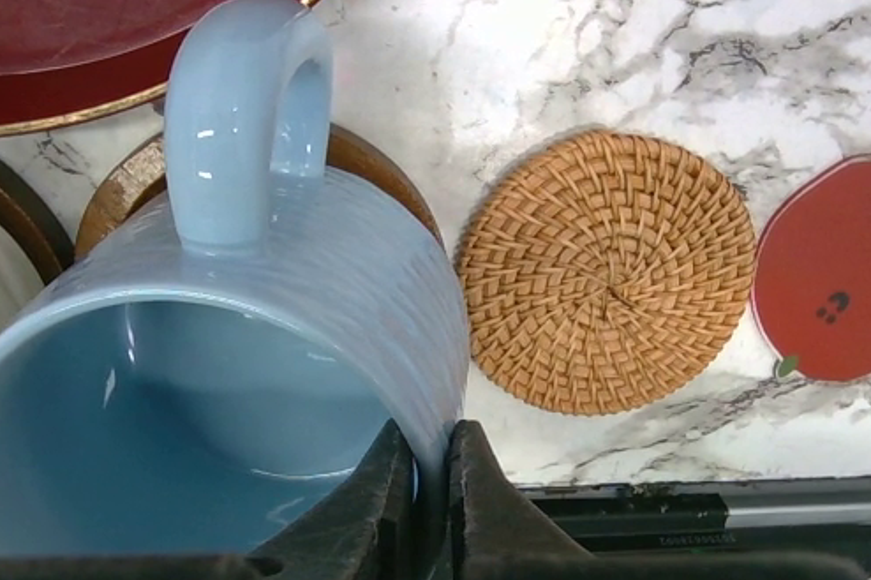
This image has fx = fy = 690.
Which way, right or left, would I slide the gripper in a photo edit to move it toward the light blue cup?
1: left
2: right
1
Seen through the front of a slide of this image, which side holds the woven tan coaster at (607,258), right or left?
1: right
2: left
1
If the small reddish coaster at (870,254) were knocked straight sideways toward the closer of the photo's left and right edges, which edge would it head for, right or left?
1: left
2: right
2
